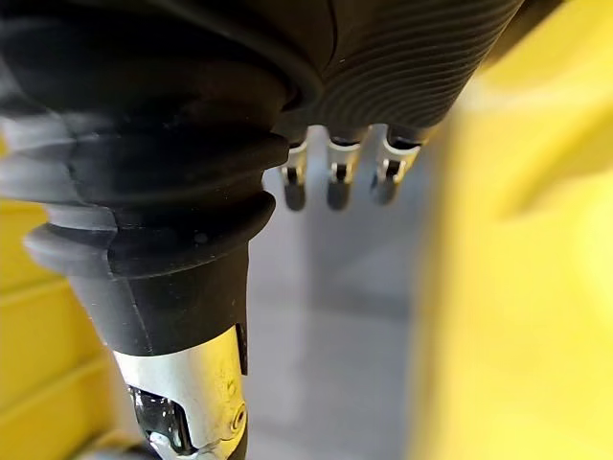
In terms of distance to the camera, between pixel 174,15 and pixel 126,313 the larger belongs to pixel 126,313.
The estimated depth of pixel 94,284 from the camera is 5.8 cm.
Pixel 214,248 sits 6.0 cm from the camera.
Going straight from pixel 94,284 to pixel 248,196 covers 3.6 cm.
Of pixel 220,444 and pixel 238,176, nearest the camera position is pixel 238,176.
